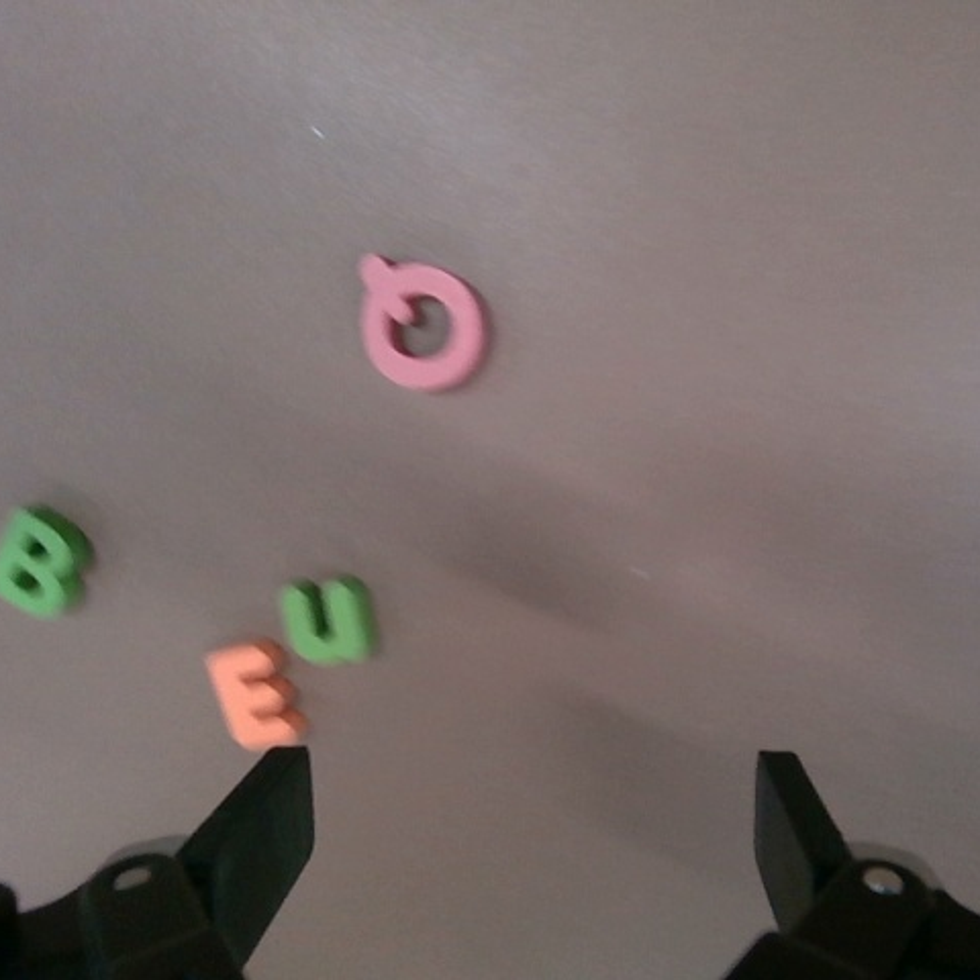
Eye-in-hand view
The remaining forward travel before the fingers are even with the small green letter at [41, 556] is 0.08 metres.
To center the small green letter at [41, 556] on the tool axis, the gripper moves 0.16 metres to the left and 0.04 metres up.
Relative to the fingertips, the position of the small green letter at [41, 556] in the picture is higher.
